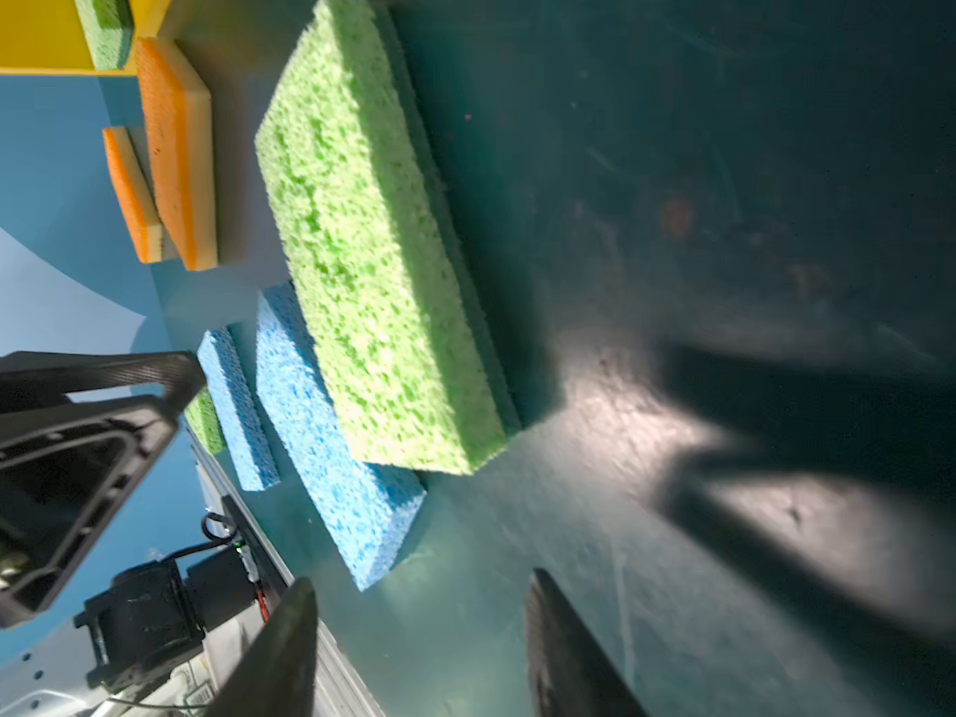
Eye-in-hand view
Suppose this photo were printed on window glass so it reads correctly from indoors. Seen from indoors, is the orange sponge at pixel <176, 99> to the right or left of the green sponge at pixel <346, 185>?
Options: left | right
left
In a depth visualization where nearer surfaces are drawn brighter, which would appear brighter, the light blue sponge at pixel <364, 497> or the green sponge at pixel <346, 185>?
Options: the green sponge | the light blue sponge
the green sponge
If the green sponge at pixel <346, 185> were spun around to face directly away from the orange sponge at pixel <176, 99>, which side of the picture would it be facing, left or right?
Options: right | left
right
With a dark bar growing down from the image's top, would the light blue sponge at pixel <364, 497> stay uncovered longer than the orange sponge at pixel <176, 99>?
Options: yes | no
yes
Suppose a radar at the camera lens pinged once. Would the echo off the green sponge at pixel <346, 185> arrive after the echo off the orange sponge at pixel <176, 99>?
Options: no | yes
no
